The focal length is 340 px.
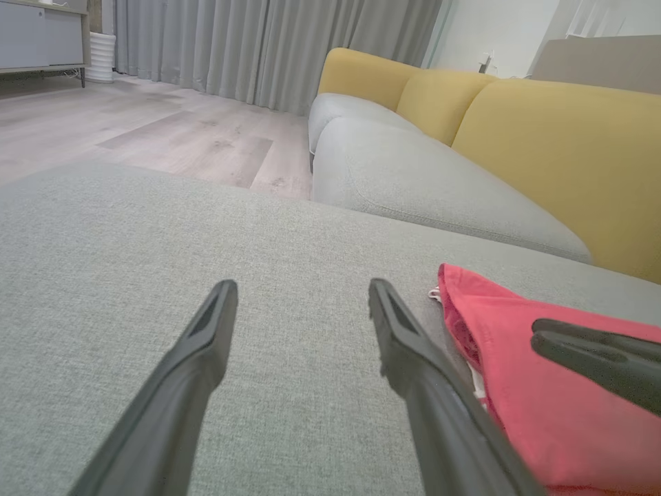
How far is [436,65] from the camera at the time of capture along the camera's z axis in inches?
115.38

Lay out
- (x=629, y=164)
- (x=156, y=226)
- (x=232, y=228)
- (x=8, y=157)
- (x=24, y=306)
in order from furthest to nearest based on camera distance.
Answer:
(x=8, y=157) → (x=629, y=164) → (x=232, y=228) → (x=156, y=226) → (x=24, y=306)

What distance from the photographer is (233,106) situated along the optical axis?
301.6cm

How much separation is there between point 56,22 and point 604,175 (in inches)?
110.94

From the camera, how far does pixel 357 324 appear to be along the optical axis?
0.243 metres

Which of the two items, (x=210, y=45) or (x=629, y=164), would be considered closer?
(x=629, y=164)

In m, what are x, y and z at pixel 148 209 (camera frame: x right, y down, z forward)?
(-0.179, -0.038, 0.318)

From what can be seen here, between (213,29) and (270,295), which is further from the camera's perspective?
(213,29)

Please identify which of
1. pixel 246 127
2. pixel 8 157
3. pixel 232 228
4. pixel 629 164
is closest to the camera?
pixel 232 228

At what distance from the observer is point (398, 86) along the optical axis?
2622 millimetres

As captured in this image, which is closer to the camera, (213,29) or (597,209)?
(597,209)

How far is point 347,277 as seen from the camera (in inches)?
11.45

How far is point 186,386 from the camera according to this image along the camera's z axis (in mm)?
66

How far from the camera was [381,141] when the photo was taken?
1062 mm

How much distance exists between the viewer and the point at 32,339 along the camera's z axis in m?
0.167

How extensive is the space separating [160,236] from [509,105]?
135.9 centimetres

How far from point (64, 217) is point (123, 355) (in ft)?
0.585

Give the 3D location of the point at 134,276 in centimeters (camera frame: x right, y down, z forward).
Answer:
(-14.0, 2.0, 22.7)

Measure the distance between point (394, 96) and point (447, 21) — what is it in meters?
0.955

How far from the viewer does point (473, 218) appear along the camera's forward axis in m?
0.683

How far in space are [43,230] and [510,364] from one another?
1.167 feet

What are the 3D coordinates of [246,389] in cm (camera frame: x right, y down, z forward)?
(-4.6, 7.8, 17.8)

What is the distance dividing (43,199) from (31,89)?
2540mm
